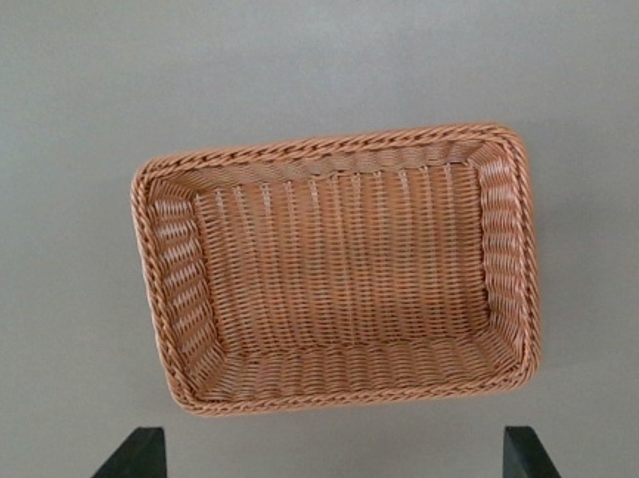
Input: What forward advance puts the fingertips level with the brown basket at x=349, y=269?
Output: About 39.6 centimetres
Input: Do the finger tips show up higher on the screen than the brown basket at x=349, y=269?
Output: No
